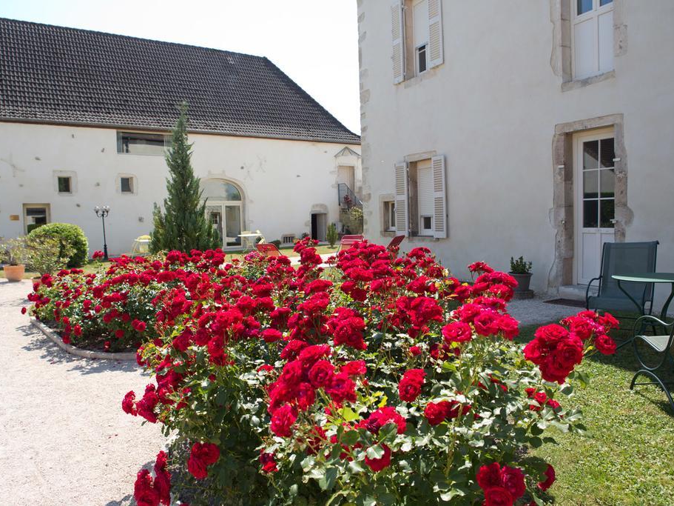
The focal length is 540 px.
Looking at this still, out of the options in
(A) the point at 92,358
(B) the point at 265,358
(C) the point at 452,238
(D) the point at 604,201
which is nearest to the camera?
(B) the point at 265,358

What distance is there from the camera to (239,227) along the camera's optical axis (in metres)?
22.2

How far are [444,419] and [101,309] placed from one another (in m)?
4.96

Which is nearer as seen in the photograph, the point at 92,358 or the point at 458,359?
the point at 458,359

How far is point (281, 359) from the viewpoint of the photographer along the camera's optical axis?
2551mm

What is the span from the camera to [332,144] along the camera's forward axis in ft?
78.8

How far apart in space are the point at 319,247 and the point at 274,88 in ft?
26.2

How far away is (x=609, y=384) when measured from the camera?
383 centimetres

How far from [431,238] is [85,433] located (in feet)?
23.7

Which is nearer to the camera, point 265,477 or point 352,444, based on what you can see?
point 352,444

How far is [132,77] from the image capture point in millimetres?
20703

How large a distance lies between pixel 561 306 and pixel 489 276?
15.0ft

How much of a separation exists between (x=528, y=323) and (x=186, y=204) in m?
9.07

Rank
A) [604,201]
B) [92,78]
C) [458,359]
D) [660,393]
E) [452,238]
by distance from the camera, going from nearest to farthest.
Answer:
[458,359] → [660,393] → [604,201] → [452,238] → [92,78]

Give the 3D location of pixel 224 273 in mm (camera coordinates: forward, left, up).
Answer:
(5088, 1069, -197)

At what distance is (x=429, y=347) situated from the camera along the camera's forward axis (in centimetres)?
257

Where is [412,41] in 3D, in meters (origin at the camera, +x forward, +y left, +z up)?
(10.09, -1.42, 3.99)

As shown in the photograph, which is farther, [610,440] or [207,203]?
[207,203]

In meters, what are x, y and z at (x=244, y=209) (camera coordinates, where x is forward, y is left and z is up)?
(21.98, 3.80, 1.79)

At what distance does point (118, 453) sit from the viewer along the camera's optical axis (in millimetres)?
3253

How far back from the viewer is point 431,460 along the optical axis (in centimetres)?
178

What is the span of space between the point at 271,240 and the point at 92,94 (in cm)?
860

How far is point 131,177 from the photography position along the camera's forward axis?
64.1ft
